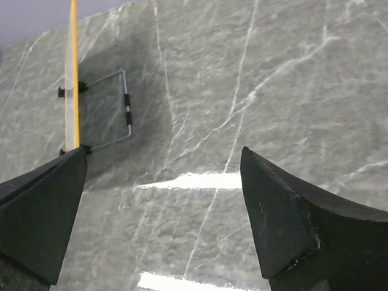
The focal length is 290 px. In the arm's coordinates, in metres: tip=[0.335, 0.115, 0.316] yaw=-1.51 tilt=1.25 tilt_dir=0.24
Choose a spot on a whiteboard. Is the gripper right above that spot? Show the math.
Whiteboard: at (72, 71)
Where the gripper would land: (274, 197)
Error right in the picture ≈ -0.251 m
Error up in the picture ≈ 0.187 m
Picture right, in the arm's axes = (cos(yaw), sin(yaw)) = (cos(-1.51), sin(-1.51)) = (0.061, -0.998)
Picture up, in the arm's axes = (-sin(yaw), cos(yaw)) = (0.998, 0.061)
Move = error right × picture right + error up × picture up = -0.251 × (0.061, -0.998) + 0.187 × (0.998, 0.061) = (0.171, 0.262) m
Target = tip + move = (0.335, 0.115) + (0.171, 0.262) = (0.506, 0.377) m
Distance to move = √(0.171² + 0.262²) = 0.313 m
Lined up (within 0.02 m)? 0.313 ≥ 0.02, so no
